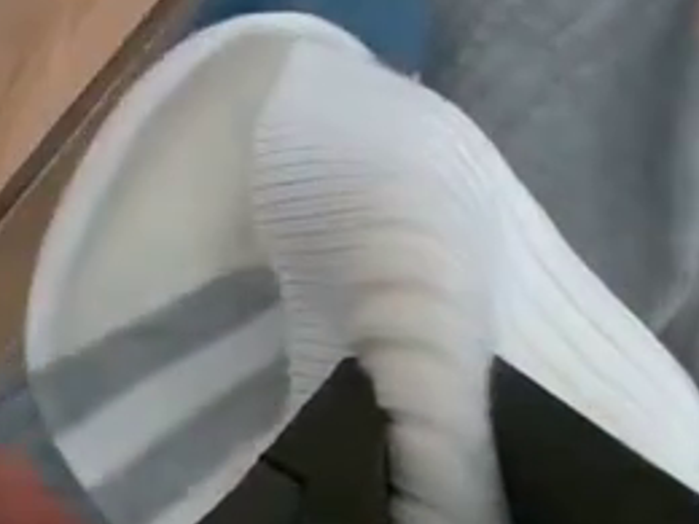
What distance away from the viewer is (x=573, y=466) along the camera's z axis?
0.075m

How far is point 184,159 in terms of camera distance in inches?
5.24

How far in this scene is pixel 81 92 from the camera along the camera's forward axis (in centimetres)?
19.4

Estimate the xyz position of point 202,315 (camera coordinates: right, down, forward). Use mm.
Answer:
(-23, 8, 136)

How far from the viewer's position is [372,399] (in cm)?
9.2

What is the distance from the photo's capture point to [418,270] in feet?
0.343

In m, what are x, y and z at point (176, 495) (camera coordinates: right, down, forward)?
(-0.027, 0.036, 0.135)

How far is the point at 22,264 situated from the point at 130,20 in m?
0.060

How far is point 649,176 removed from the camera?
14.6 cm

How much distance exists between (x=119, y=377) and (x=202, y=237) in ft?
0.084

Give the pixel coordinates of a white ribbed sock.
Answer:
(305, 267)

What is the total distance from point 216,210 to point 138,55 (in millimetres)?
80

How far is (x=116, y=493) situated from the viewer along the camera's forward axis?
13.6 cm

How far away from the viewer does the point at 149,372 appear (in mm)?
136

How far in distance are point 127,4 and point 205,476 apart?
0.375 ft
